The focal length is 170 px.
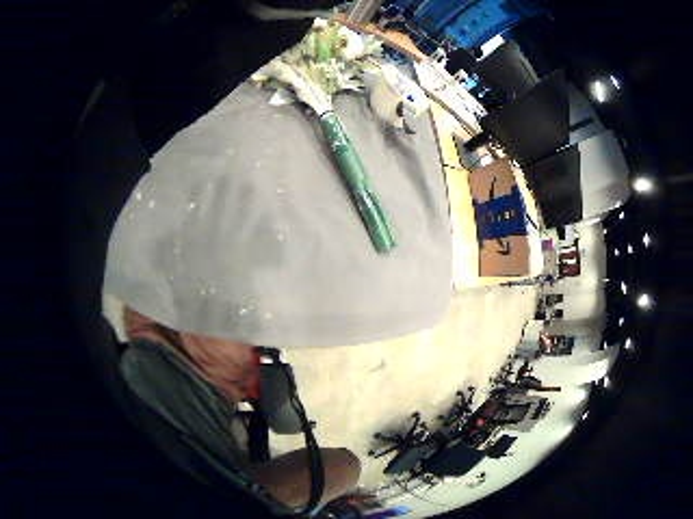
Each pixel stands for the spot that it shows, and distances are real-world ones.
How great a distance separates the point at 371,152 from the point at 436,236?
0.642 ft

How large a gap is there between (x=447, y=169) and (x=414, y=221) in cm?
28.6

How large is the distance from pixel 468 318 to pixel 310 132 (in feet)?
5.443

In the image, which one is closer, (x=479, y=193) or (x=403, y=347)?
(x=479, y=193)

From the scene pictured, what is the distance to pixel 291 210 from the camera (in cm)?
19.2

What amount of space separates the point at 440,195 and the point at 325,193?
0.829 ft

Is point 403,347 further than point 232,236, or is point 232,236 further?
point 403,347

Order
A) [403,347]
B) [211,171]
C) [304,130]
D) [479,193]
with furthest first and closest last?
[403,347]
[479,193]
[304,130]
[211,171]

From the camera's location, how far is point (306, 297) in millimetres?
184

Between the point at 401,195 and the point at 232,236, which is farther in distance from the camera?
the point at 401,195

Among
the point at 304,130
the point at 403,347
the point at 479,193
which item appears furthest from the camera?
the point at 403,347

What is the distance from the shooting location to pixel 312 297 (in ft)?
0.616

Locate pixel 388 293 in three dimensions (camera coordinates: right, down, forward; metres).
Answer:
(0.057, 0.083, 0.234)

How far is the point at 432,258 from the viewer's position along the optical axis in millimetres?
285

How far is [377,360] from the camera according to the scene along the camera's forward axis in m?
0.794

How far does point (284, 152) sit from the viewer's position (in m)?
0.199

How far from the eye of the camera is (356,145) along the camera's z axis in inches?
9.95

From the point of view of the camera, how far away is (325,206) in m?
0.212

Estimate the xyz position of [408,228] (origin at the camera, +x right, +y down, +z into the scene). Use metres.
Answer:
(0.097, -0.014, 0.269)

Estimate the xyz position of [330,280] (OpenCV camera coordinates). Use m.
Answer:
(-0.024, 0.053, 0.200)

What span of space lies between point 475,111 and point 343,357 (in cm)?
159.7

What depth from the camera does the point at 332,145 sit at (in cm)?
21.7

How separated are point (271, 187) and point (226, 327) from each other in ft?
0.562
